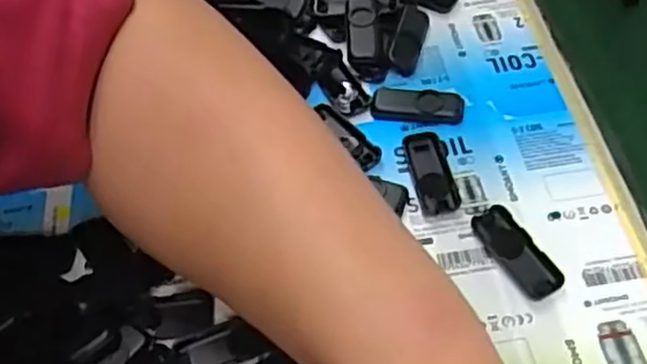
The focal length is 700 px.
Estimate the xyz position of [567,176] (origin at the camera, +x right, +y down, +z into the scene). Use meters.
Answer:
(0.114, -0.003, 0.327)

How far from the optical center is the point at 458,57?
381mm

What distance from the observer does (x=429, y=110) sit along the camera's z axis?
1.147ft

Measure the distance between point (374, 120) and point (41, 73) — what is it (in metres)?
0.172

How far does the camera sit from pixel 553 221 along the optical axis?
31.3 centimetres

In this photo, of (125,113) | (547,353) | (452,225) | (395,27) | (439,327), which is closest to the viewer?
(439,327)

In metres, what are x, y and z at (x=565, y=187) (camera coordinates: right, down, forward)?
(0.112, 0.003, 0.322)

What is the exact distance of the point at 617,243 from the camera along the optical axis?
0.303m

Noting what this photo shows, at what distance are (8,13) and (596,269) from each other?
0.800 ft

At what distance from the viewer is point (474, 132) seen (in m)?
0.346

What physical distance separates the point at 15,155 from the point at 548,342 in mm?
212

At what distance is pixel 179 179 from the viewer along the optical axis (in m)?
0.243

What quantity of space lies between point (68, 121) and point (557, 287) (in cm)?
20.0

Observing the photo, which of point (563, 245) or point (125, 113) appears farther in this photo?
point (563, 245)

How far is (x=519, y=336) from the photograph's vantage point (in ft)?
0.932

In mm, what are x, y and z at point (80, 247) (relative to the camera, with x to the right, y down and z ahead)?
(-107, 29, 310)

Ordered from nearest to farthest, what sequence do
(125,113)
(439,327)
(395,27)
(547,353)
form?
(439,327) < (125,113) < (547,353) < (395,27)

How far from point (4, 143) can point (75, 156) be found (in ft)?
0.088

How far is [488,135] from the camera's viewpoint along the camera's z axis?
0.344 meters

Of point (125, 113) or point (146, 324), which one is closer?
point (125, 113)

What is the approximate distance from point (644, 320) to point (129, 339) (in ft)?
0.680

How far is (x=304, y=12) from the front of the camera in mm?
391

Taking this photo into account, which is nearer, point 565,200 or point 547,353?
point 547,353
